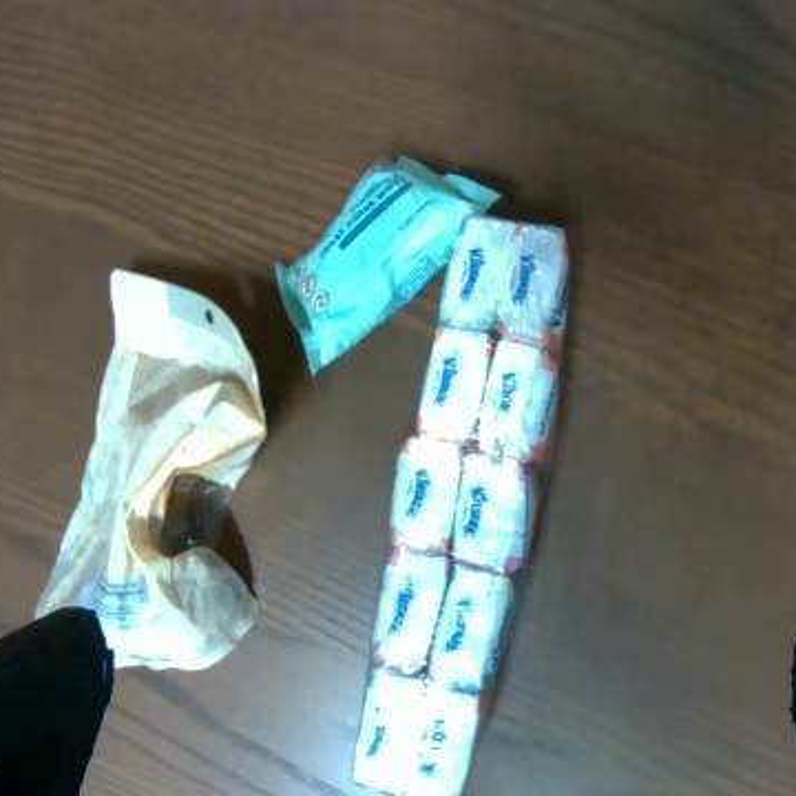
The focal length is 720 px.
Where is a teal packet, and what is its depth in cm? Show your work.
Position in the image: (383, 250)
Edges: (299, 332), (445, 176)
Apparent size = √((445 - 299)² + (332 - 176)²) = 214 px
Actual size ≈ 11.3 cm
Depth = focal length · actual size / apparent size = 720 · 11.3 / 214 = 38.0 cm
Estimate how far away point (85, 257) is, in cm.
43.6
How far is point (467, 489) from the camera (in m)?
0.34
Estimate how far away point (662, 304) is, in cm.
39.9
